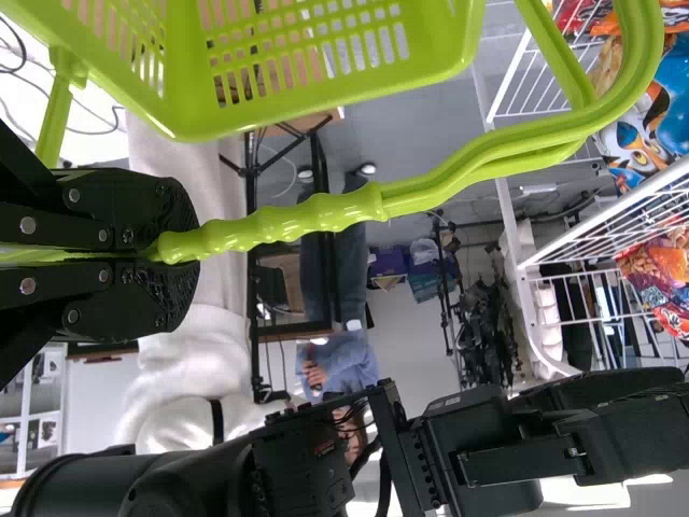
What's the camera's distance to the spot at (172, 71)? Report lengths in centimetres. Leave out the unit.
32.5
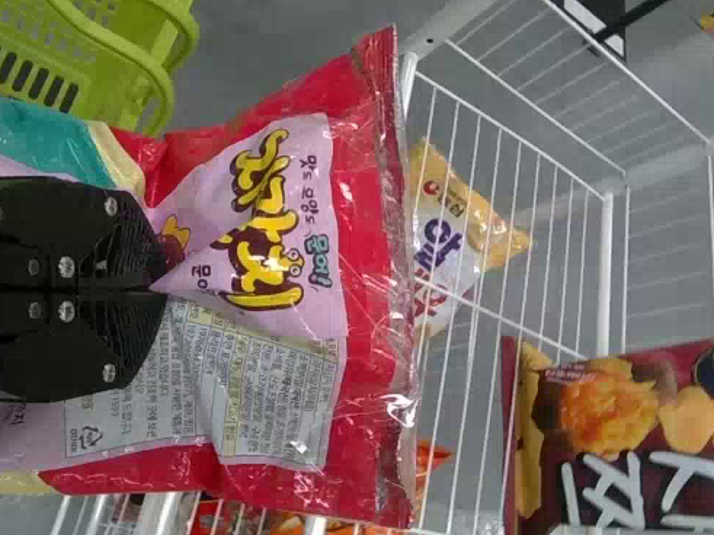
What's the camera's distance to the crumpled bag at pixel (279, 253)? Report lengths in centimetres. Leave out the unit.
17.2
